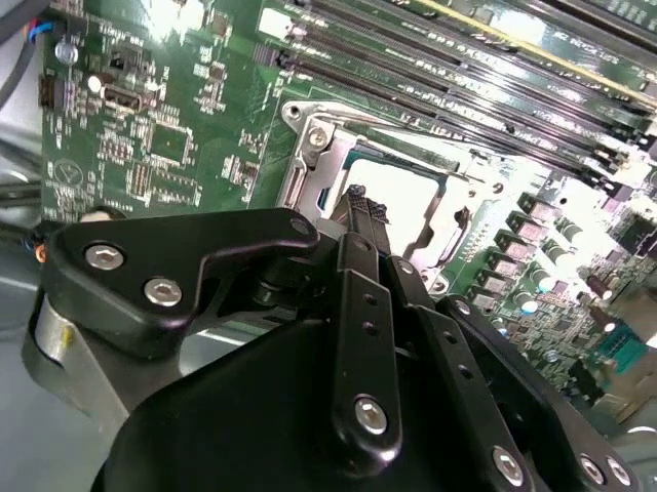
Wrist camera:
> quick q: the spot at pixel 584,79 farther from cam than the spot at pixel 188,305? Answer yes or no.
Yes.
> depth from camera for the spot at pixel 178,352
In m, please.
0.074 metres.
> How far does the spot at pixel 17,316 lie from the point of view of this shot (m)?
0.182 metres.
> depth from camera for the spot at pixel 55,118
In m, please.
0.165 metres.
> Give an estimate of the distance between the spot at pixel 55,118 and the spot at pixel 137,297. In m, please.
0.140 metres.
